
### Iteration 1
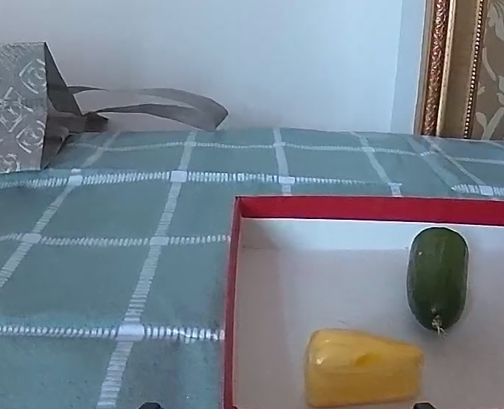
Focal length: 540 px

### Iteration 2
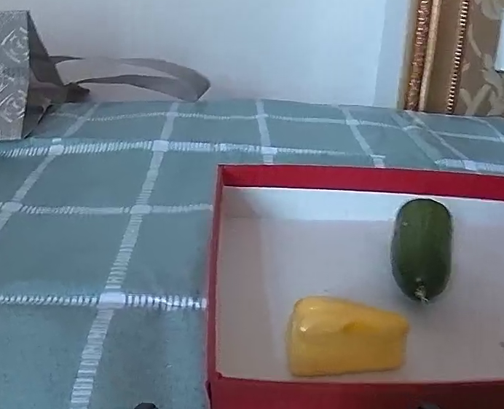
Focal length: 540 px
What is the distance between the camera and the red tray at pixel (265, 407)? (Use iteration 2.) around 6.7 in
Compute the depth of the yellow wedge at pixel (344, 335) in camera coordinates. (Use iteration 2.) around 8.0 in
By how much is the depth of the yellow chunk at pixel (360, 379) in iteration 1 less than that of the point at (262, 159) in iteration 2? 9.3 in
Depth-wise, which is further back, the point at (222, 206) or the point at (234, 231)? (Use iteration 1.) the point at (222, 206)
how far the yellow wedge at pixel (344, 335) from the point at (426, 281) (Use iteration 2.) around 2.6 in
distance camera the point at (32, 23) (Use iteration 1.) around 28.1 in
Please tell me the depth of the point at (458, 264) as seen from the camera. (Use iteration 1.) around 10.6 in
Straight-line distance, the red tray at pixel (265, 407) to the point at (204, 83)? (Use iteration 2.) around 18.7 in
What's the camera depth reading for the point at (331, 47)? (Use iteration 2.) around 29.7 in
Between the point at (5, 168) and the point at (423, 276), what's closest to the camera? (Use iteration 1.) the point at (423, 276)
